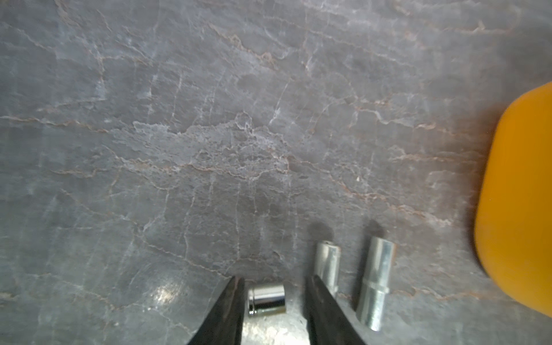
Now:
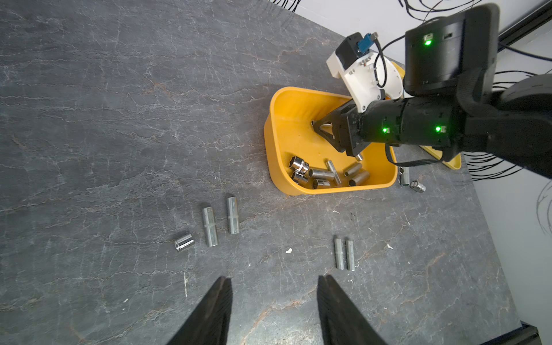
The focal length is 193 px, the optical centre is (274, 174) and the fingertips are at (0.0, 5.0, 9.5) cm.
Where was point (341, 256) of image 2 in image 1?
out of view
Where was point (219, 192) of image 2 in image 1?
[357, 212]
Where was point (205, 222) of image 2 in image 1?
[316, 270]
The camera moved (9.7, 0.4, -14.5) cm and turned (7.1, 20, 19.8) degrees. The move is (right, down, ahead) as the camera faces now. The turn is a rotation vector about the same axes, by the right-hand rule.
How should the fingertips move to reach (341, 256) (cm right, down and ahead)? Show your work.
Same point in image 1: out of view, so can't triangulate
Depth: about 32.3 cm
Right of the camera: about 11.3 cm
Down from the camera: about 12.8 cm
From the fingertips = (right, down, depth) - fingertips = (11.3, 12.8, 32.3) - (0.0, 5.0, 9.5) = (11.3, 7.8, 22.8) cm
Is that point where the fingertips would close? no
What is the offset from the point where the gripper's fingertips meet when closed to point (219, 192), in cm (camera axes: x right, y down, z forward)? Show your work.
Same point in image 1: (357, 212)
Lens distortion: small
Without the rotation = (357, 212) rotated by (-7.1, -20, -19.8) degrees = (298, 215)
Parallax in x = 298 - 219 = 79 px
Pixels from centre = 298 - 274 = 24 px
Depth = (focal length * move right - pixels from centre * move ahead) / parallax = (193 * 9.7 - 24 * (-14.5)) / 79 = (1872.1 - (-348)) / 79 = 2220.1 / 79 = 28.1 cm
Right of the camera: about -8.0 cm
Down from the camera: about 2.4 cm
From the fingertips = (right, down, depth) - fingertips = (-8.0, 2.4, 28.1) - (0.0, 5.0, 9.5) = (-8.0, -2.6, 18.6) cm
Is that point where the fingertips would close? no
